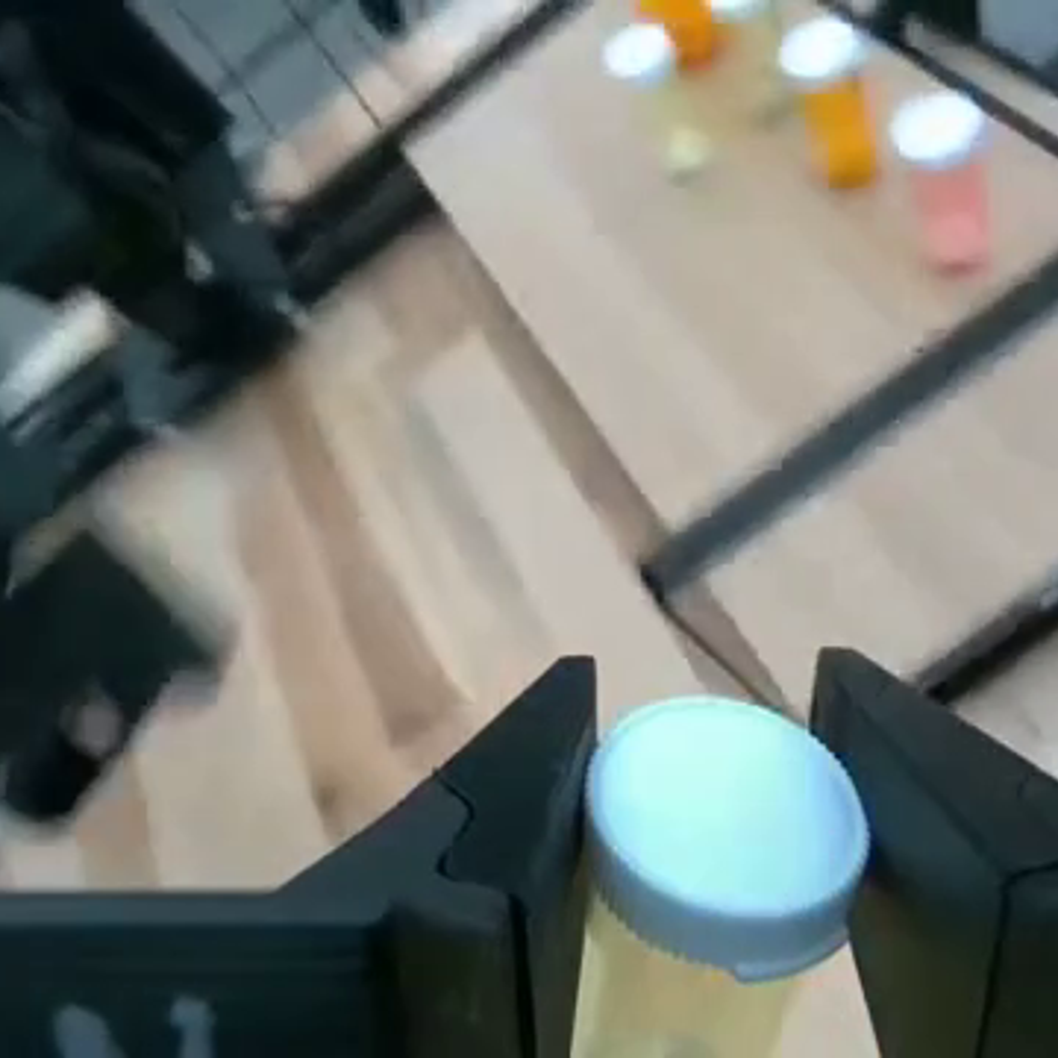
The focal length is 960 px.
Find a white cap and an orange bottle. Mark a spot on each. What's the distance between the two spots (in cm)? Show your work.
White cap: at (727, 821), depth ≈ 8.2 cm
Orange bottle: at (818, 57), depth ≈ 33.9 cm
Offset across the image ≈ 20.5 cm
Depth offset = 33.9 - 8.2 = 25.7 cm
Straight-line distance = sqrt(offset across the image^2 + depth offset^2) = sqrt(20.5^2 + 25.7^2) = 32.9 cm
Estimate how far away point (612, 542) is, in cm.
41.6
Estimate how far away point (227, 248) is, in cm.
55.1
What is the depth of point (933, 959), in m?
0.073
